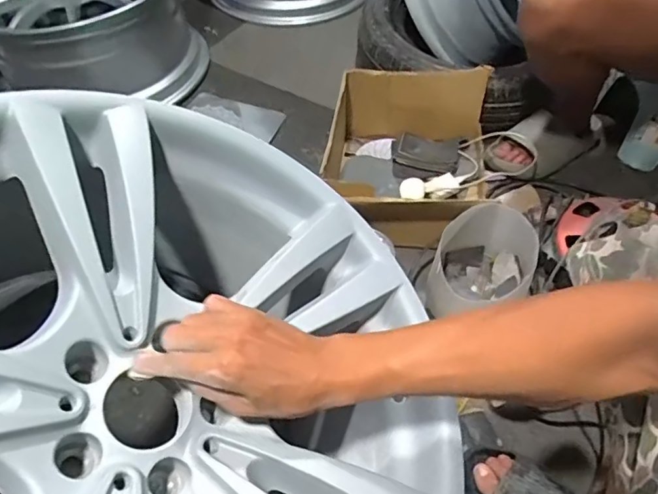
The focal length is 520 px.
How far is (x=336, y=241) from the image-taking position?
21.43 inches

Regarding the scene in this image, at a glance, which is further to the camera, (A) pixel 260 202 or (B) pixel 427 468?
(A) pixel 260 202

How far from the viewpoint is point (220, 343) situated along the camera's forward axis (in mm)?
388

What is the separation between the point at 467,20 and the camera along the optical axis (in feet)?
3.317

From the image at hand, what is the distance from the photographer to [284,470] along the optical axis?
1.374 ft

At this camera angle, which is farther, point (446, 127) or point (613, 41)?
point (446, 127)

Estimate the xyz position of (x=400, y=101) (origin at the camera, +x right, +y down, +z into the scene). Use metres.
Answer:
(0.141, -0.287, 1.022)

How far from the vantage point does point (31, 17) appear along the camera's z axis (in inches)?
40.63

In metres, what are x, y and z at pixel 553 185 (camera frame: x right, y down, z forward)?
(0.433, -0.119, 0.994)

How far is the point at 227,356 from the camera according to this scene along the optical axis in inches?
14.96

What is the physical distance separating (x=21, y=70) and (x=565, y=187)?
3.772 ft

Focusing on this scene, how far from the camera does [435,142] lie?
105.2cm

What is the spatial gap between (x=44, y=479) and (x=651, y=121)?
1.072 meters

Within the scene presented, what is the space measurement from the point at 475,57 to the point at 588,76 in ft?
1.189

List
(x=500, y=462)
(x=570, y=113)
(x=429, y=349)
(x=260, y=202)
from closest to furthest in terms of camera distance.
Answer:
(x=429, y=349), (x=260, y=202), (x=500, y=462), (x=570, y=113)

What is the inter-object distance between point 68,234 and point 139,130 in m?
0.118

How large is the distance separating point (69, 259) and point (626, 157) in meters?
1.031

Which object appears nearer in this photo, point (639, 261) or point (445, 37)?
point (639, 261)

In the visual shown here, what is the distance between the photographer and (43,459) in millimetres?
361

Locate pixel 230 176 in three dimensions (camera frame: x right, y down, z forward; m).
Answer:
(-0.104, -0.074, 0.543)

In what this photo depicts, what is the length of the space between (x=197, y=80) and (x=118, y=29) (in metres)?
0.205

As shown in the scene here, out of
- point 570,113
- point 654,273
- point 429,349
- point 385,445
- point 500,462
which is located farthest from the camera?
point 570,113

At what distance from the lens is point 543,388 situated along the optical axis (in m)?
0.353
